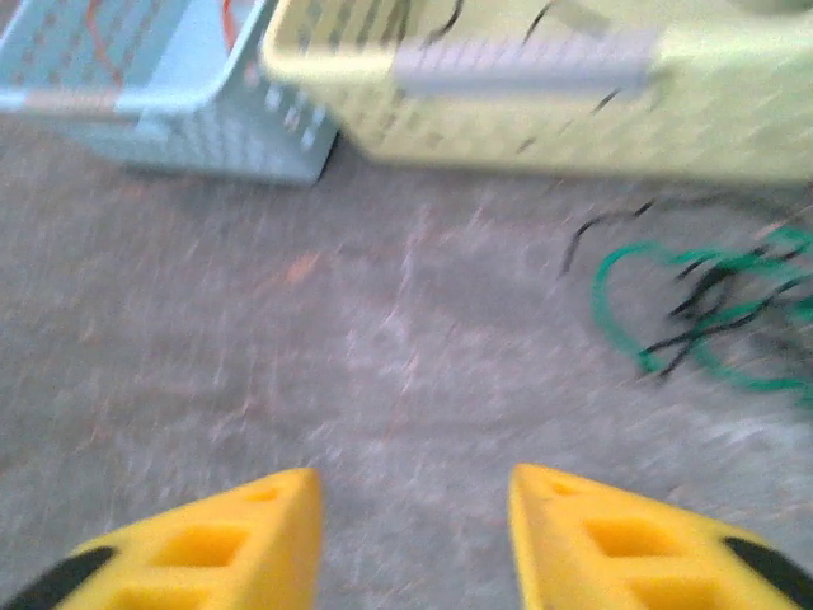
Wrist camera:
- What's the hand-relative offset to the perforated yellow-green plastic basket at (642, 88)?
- Right: 6.3 cm, then up: 6.6 cm, then forward: 8.0 cm
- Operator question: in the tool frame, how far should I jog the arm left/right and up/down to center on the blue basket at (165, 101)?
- Left: 10.3 cm, then up: 5.8 cm
